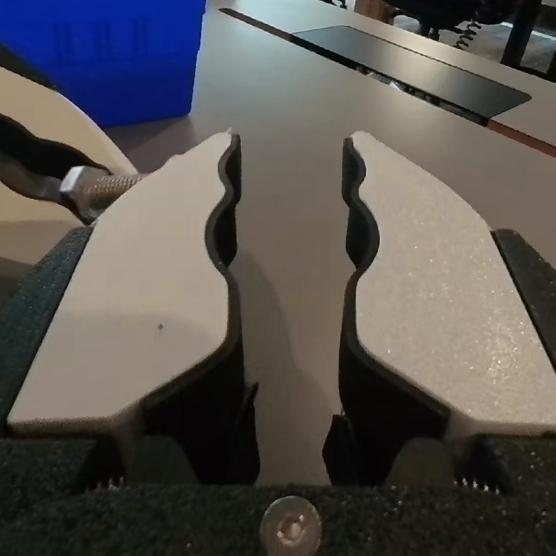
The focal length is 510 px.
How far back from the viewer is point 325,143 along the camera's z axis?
14.03 inches

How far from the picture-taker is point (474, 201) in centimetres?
31.8

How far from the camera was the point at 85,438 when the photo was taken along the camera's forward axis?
6.6 centimetres

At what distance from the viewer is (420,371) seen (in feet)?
0.231

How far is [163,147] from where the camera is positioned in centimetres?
33.1

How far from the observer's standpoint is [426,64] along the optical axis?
0.511 m

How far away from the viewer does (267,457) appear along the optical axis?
0.616 ft

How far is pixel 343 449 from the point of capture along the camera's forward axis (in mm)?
192

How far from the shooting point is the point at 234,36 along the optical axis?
0.521 m
